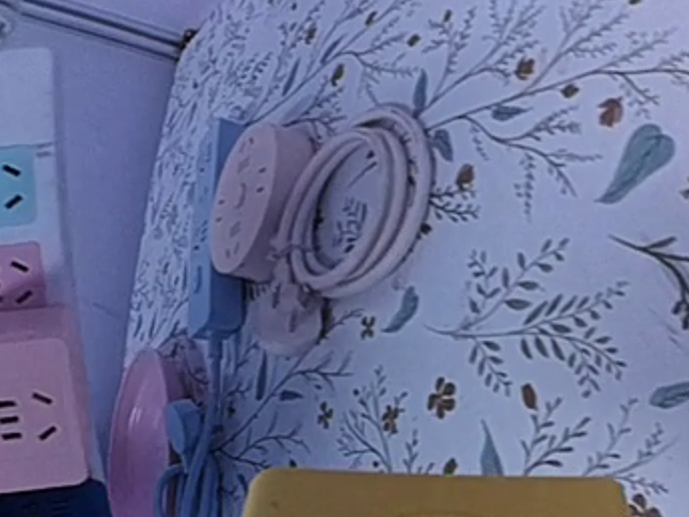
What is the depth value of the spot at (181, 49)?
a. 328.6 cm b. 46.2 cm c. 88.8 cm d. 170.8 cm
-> c.
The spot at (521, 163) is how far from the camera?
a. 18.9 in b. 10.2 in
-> b.
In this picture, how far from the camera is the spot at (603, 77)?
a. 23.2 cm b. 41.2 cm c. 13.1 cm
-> a.
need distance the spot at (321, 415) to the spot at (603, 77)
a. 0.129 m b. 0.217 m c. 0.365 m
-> b.
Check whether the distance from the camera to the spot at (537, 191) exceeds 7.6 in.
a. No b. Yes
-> b.
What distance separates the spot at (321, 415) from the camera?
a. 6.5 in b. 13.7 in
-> b.
